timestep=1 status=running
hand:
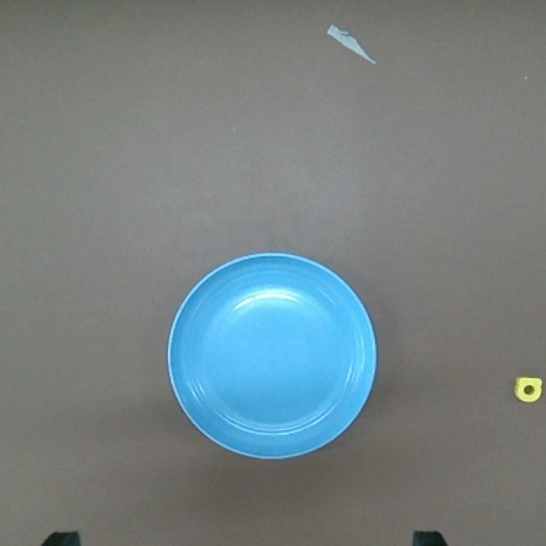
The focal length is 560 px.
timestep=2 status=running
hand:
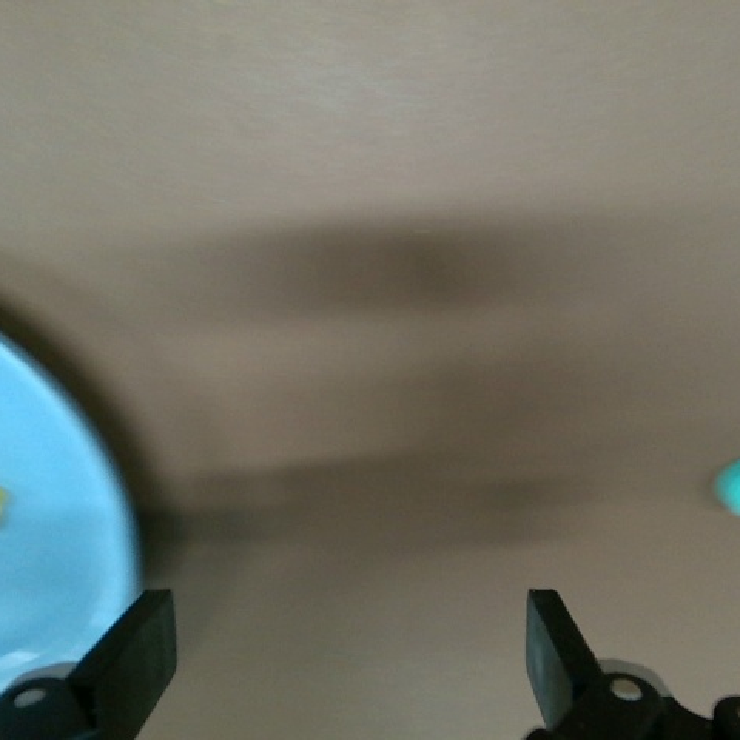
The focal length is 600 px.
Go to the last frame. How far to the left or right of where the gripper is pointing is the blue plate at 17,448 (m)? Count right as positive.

-0.122

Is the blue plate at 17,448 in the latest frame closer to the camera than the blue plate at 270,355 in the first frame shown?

yes

